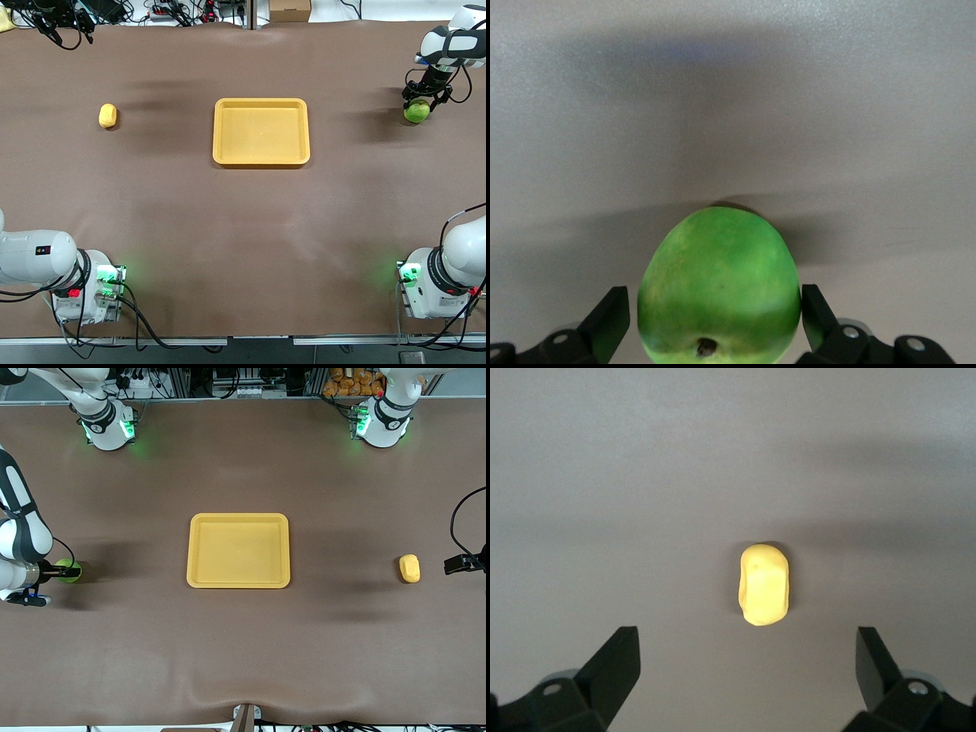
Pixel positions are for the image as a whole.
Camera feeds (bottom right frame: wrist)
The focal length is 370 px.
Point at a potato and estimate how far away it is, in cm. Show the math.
Pixel: (766, 584)
Edge pixels: (764, 543), (764, 626)
Apparent size = 626 - 543 = 83 px
Real size: about 9.0 cm
Depth = focal length * real size / apparent size = 370 * 9.0 / 83 = 40.1 cm
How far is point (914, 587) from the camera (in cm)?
42.5
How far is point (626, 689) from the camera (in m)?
0.14
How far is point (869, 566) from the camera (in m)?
0.42
